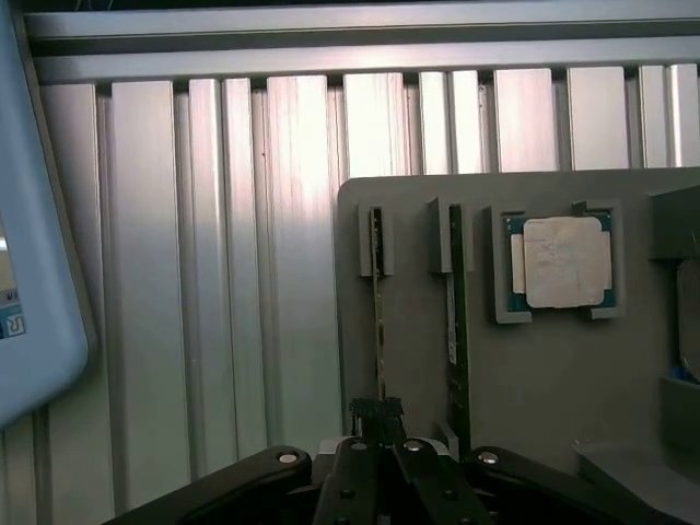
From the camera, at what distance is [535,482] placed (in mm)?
89

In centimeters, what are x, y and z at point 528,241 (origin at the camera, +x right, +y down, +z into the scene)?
(8.6, -1.3, 20.4)

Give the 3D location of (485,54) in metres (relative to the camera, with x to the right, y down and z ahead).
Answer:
(0.072, -0.114, 0.227)

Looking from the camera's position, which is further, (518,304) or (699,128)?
(699,128)

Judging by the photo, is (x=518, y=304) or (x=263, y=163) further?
(x=263, y=163)

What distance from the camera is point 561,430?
0.217 metres

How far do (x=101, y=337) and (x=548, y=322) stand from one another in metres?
0.227

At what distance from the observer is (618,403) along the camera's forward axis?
21.8cm

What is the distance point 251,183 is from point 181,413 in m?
0.124

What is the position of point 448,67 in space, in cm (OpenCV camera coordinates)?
(5.3, -10.7, 22.7)

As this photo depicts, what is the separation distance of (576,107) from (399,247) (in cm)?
12.2

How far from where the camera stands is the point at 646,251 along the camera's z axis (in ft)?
0.720

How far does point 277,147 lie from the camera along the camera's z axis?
0.223 metres

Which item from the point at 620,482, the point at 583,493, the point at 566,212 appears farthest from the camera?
the point at 566,212

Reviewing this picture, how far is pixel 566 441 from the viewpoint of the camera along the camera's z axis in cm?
21.7

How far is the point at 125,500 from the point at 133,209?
0.149 m

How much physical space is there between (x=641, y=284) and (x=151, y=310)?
25.1 centimetres

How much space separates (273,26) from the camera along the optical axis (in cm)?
22.3

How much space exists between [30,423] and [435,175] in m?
0.243

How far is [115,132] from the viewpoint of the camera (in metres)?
0.220

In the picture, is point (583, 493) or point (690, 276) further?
point (690, 276)

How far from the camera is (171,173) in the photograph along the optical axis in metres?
0.221

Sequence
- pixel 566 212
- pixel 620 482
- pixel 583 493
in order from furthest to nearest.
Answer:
pixel 566 212
pixel 620 482
pixel 583 493
